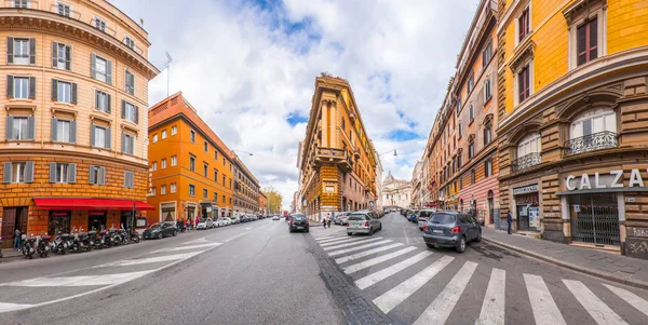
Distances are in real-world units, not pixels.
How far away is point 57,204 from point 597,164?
30357 millimetres

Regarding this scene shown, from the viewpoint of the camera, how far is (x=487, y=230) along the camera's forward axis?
815 inches

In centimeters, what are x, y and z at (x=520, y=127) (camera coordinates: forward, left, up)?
(1734, -1222, 215)

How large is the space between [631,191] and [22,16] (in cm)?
3536

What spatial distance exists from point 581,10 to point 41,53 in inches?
1285

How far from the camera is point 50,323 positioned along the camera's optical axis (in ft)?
15.2

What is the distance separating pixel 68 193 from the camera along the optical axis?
19766 mm

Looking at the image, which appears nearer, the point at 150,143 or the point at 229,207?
the point at 150,143

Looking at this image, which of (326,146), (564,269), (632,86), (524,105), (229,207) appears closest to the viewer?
(564,269)

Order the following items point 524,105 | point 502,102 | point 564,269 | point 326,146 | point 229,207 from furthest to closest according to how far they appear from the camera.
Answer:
1. point 229,207
2. point 326,146
3. point 502,102
4. point 524,105
5. point 564,269

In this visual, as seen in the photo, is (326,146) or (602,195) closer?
(602,195)

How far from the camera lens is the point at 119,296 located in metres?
6.01

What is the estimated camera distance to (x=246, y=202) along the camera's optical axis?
76.8m

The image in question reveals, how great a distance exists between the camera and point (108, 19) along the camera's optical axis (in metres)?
24.5

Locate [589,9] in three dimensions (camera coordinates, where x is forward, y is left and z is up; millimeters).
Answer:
(12672, -12074, 6984)

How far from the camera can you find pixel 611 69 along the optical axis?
1158 centimetres

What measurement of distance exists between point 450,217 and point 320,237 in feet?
29.3

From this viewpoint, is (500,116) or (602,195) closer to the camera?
(602,195)

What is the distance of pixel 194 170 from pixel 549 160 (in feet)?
125

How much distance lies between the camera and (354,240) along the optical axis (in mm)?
15625

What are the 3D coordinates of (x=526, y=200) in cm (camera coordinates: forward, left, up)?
(1727, -1256, -235)

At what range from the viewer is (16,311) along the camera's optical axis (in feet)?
17.5

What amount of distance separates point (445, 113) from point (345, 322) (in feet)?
147
